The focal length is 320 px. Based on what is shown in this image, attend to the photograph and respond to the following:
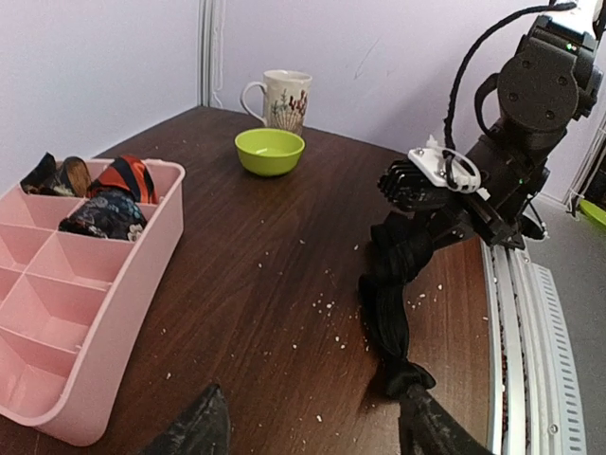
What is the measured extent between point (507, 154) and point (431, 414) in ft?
0.781

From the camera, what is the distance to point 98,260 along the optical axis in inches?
10.63

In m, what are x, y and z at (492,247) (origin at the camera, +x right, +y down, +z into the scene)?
(0.285, 0.017, 0.447)

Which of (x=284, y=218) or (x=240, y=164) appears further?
(x=240, y=164)

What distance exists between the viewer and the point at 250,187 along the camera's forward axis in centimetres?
48.1

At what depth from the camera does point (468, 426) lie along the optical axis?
9.00 inches

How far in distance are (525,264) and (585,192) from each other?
1.570 ft

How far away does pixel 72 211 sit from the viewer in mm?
280

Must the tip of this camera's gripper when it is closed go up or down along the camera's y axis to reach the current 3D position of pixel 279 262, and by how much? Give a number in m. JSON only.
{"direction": "up", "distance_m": 0.024}

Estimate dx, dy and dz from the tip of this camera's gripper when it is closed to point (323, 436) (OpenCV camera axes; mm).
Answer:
(8, 104, 125)

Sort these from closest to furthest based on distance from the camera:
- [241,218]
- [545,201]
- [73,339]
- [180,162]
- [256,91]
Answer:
[73,339], [241,218], [180,162], [545,201], [256,91]

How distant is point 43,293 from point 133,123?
1.711 ft

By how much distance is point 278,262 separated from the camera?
36.4cm

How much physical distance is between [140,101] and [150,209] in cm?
46.6

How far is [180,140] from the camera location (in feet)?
1.930

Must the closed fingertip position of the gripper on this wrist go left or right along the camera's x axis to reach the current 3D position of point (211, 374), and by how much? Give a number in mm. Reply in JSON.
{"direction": "left", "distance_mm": 87}

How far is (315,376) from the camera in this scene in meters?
0.260

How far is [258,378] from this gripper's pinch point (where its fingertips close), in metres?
0.178

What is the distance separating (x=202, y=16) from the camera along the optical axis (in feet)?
2.201

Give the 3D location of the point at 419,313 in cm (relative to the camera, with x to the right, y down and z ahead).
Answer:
(11.9, 8.3, 32.9)

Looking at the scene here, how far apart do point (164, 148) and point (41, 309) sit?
1.339ft

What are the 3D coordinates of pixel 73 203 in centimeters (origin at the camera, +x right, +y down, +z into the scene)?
(-27.3, -3.9, 29.5)

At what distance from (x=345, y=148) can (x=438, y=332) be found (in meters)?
0.445

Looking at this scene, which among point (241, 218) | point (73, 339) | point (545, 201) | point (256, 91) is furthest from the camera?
point (256, 91)

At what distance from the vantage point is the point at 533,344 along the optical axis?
0.302 meters

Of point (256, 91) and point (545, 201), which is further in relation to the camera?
point (256, 91)

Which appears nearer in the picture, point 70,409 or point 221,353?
point 70,409
